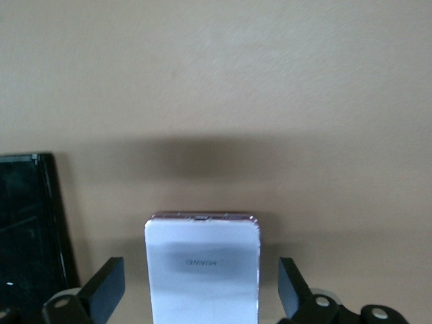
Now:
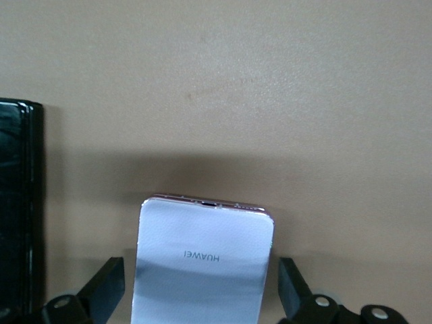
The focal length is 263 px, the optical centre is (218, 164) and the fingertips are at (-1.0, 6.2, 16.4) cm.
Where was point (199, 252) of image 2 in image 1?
[198, 260]
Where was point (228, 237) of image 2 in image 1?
[221, 245]
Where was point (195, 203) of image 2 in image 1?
[188, 219]
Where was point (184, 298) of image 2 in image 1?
[192, 297]
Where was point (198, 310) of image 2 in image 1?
[206, 306]
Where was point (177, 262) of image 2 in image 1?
[182, 269]
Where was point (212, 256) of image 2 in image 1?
[209, 262]
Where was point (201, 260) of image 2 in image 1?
[201, 266]
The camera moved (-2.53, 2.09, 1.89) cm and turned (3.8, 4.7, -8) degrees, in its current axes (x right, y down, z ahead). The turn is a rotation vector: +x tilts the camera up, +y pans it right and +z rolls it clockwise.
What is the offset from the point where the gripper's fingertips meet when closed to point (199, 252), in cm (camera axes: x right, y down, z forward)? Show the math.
Match in image 1: (198, 260)
Lens distortion: small
Corrected for the turn = (198, 260) rotated by (-3.8, -4.7, 8) degrees = (160, 276)
Shift in x = 160 - 199 = -39 px
Pixels from centre = 160 - 218 = -58 px
Depth = (focal length * move right - pixels from centre * move ahead) / shift = (263 * (-2.53) - (-58) * 1.89) / (-39) = (-665.39 - (-109.62)) / (-39) = -555.77 / (-39) = 14.3 cm
Right of the camera = (x - centre x) * depth / focal length = (199 - 218) * 14.3 / 263 = -1.0 cm
Down from the camera = (y - centre y) * depth / focal length = (252 - 164) * 14.3 / 263 = 4.8 cm
Offset = (right, down, depth) - fingertips = (-1.0, 4.8, 14.3) - (-1.0, 6.2, 16.4) = (0.0, -1.4, -2.1) cm
Between the fingers? maybe
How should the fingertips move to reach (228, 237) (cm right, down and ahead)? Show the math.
Match in image 1: (221, 245)
Lens distortion: small
Corrected for the turn = (221, 245) rotated by (-3.8, -4.7, 8) degrees = (186, 263)
Shift in x = 186 - 228 = -42 px
Pixels from centre = 186 - 218 = -32 px
Depth = (focal length * move right - pixels from centre * move ahead) / shift = (263 * (-2.53) - (-32) * 1.89) / (-42) = (-665.39 - (-60.48)) / (-42) = -604.91 / (-42) = 14.4 cm
Right of the camera = (x - centre x) * depth / focal length = (228 - 218) * 14.4 / 263 = 0.5 cm
Down from the camera = (y - centre y) * depth / focal length = (237 - 164) * 14.4 / 263 = 4.0 cm
Offset = (right, down, depth) - fingertips = (0.5, 4.0, 14.4) - (-1.0, 6.2, 16.4) = (1.5, -2.2, -2.0) cm
Between the fingers? no
